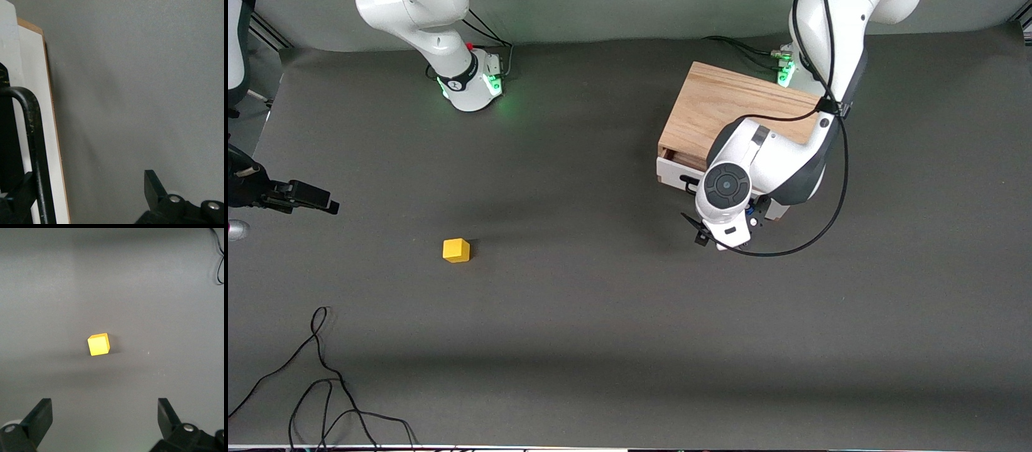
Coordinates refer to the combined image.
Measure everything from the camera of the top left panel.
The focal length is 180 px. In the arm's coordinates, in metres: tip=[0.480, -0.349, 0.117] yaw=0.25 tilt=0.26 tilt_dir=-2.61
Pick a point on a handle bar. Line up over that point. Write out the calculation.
Handle bar: pixel (37, 140)
Where the gripper would land: (117, 141)
Gap right in the picture ≈ -0.029 m
Gap up in the picture ≈ 0.049 m
Picture right, in the arm's axes = (cos(yaw), sin(yaw)) = (cos(0.25), sin(0.25)) = (0.969, 0.247)
Picture up, in the arm's axes = (-sin(yaw), cos(yaw)) = (-0.247, 0.969)
Move = gap right × picture right + gap up × picture up = -0.029 × (0.969, 0.247) + 0.049 × (-0.247, 0.969) = (-0.040, 0.040) m
Target = tip + move = (0.480, -0.349) + (-0.040, 0.040) = (0.440, -0.309) m
Distance to move = √((-0.040)² + 0.040²) = 0.057 m
Lined up before moving (within 0.02 m)? 0.057 ≥ 0.02, so no
